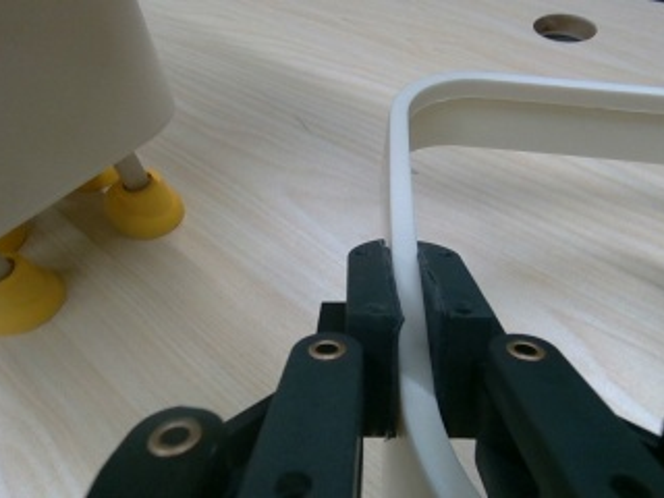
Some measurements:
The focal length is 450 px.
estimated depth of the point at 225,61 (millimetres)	377
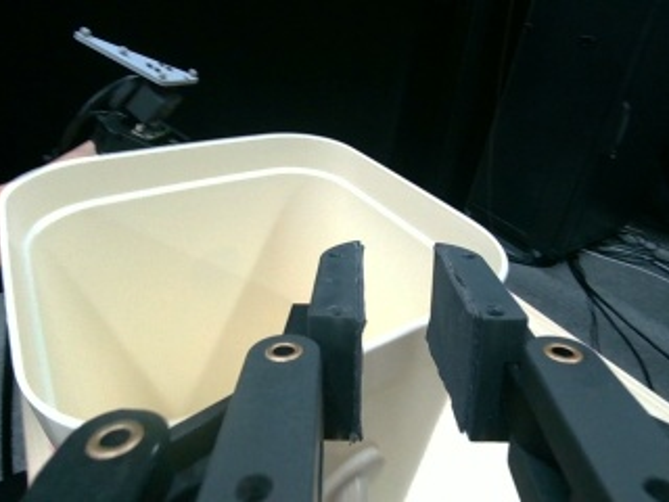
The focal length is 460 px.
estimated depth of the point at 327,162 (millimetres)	279
